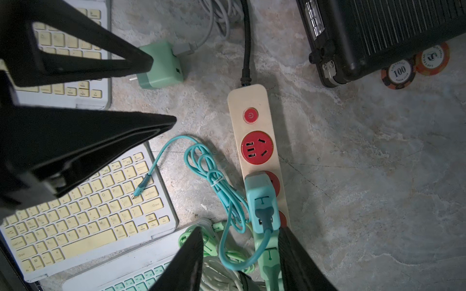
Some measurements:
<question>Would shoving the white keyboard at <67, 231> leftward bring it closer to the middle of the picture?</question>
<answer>No</answer>
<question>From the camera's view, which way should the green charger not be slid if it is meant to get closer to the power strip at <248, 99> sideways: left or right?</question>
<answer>Left</answer>
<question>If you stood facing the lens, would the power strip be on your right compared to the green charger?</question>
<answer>No</answer>
